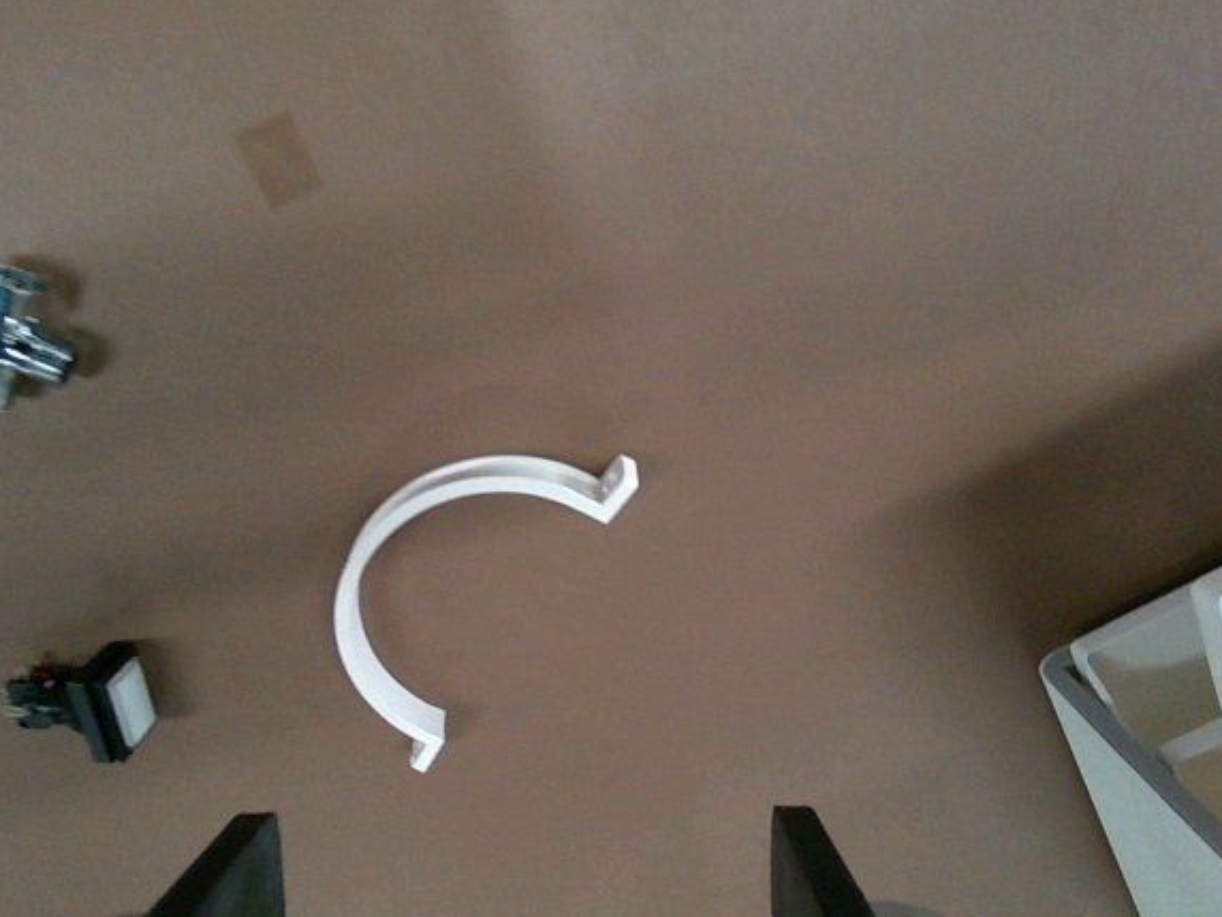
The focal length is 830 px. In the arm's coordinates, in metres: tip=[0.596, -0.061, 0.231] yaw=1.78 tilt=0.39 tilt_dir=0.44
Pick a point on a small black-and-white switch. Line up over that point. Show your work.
Small black-and-white switch: at (92, 708)
Going straight down, the gripper lands at: (509, 413)
Error right in the picture ≈ -0.203 m
Error up in the picture ≈ -0.123 m
Picture right, in the arm's axes = (cos(yaw), sin(yaw)) = (cos(1.78), sin(1.78)) = (-0.208, 0.978)
Picture up, in the arm's axes = (-sin(yaw), cos(yaw)) = (-0.978, -0.208)
Move = error right × picture right + error up × picture up = -0.203 × (-0.208, 0.978) + (-0.123) × (-0.978, -0.208) = (0.163, -0.173) m
Goal = tip + move = (0.596, -0.061) + (0.163, -0.173) = (0.759, -0.234) m
Length of the move = √(0.163² + (-0.173)²) = 0.238 m
Lined up before moving (within 0.02 m)? 0.238 ≥ 0.02, so no
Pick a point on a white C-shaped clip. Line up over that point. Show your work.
White C-shaped clip: at (355, 567)
Going straight down, the gripper lands at: (509, 413)
Error right in the picture ≈ -0.077 m
Error up in the picture ≈ -0.069 m
Picture right, in the arm's axes = (cos(yaw), sin(yaw)) = (cos(1.78), sin(1.78)) = (-0.208, 0.978)
Picture up, in the arm's axes = (-sin(yaw), cos(yaw)) = (-0.978, -0.208)
Move = error right × picture right + error up × picture up = -0.077 × (-0.208, 0.978) + (-0.069) × (-0.978, -0.208) = (0.083, -0.061) m
Goal = tip + move = (0.596, -0.061) + (0.083, -0.061) = (0.679, -0.122) m
Length of the move = √(0.083² + (-0.061)²) = 0.103 m
Lined up before moving (within 0.02 m)? 0.103 ≥ 0.02, so no
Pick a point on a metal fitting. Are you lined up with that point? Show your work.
Metal fitting: at (11, 358)
Going straight down, the gripper lands at: (509, 413)
Error right in the picture ≈ -0.198 m
Error up in the picture ≈ 0.040 m
Picture right, in the arm's axes = (cos(yaw), sin(yaw)) = (cos(1.78), sin(1.78)) = (-0.208, 0.978)
Picture up, in the arm's axes = (-sin(yaw), cos(yaw)) = (-0.978, -0.208)
Move = error right × picture right + error up × picture up = -0.198 × (-0.208, 0.978) + 0.040 × (-0.978, -0.208) = (0.002, -0.202) m
Goal = tip + move = (0.596, -0.061) + (0.002, -0.202) = (0.598, -0.263) m
Length of the move = √(0.002² + (-0.202)²) = 0.202 m
Lined up (within 0.02 m)? 0.202 ≥ 0.02, so no
